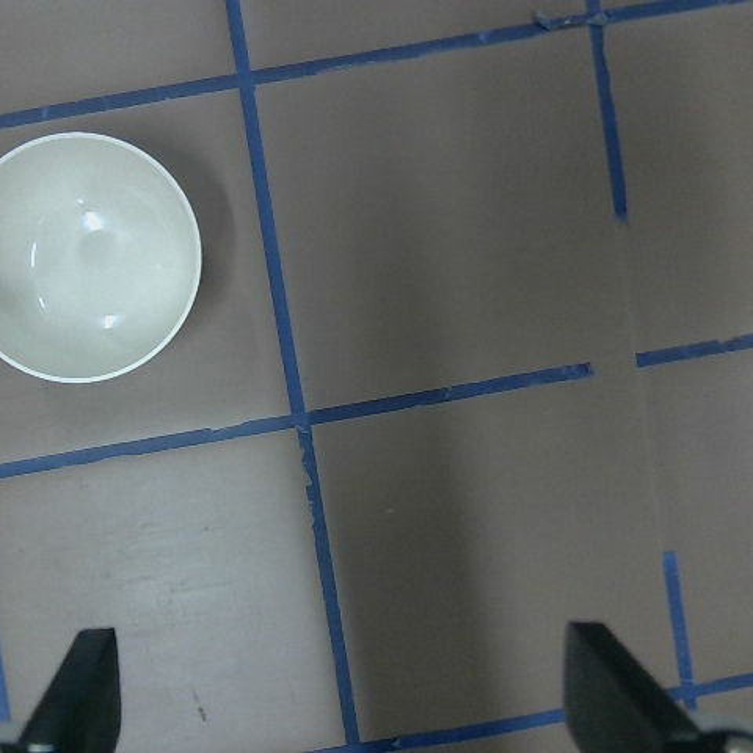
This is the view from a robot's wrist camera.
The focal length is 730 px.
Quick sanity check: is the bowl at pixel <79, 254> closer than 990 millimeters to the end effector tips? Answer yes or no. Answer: yes
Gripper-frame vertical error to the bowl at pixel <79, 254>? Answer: 104 millimeters up
